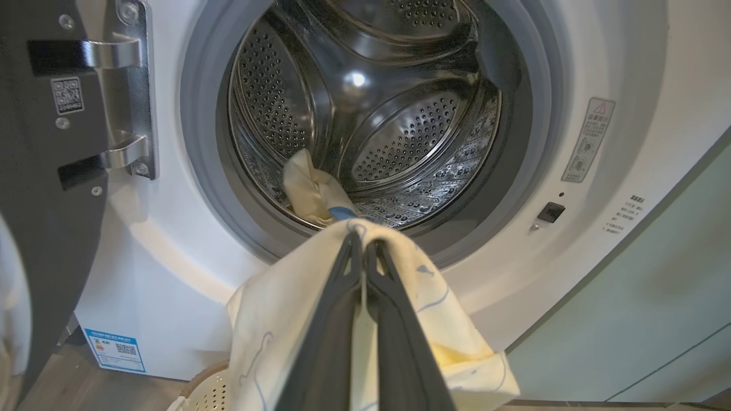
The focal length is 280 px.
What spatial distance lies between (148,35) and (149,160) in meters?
0.104

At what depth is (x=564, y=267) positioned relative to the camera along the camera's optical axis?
0.320 m

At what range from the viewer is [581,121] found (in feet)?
0.790

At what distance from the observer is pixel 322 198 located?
0.419 m

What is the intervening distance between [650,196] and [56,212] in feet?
1.621

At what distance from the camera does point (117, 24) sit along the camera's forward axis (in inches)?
7.13

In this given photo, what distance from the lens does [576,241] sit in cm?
30.0

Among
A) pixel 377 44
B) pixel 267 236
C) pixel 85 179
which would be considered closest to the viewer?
pixel 85 179

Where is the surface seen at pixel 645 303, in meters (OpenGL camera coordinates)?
(0.402, -0.152, -0.375)

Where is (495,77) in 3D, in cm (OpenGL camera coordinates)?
(13.0, 11.7, -27.1)

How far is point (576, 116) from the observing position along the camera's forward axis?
23.8cm

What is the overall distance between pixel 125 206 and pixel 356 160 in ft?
1.431

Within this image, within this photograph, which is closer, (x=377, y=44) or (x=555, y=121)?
(x=555, y=121)

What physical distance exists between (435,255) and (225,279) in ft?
0.819

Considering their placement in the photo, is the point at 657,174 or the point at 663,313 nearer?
the point at 657,174

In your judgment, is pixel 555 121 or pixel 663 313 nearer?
pixel 555 121

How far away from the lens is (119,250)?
0.912ft

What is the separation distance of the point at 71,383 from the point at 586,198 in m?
0.748

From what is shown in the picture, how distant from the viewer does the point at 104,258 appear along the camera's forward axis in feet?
0.931

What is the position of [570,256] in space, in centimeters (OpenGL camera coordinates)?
(23.5, -6.8, -31.0)

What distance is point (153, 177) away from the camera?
0.839 ft

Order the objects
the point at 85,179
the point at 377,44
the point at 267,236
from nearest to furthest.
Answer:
1. the point at 85,179
2. the point at 267,236
3. the point at 377,44

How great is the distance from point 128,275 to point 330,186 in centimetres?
27.0
